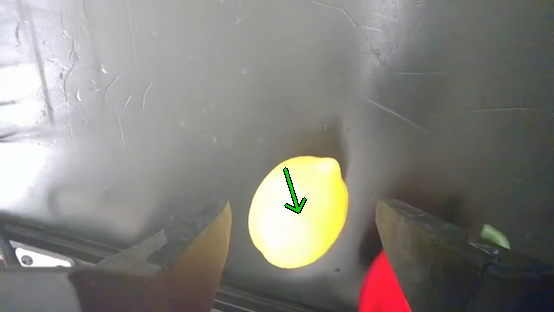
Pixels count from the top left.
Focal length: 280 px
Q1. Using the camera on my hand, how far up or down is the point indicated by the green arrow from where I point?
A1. 0.017 m down.

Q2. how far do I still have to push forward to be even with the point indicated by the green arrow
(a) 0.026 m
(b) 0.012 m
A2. (a)

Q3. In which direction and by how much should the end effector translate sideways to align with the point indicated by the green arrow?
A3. 0.001 m left.

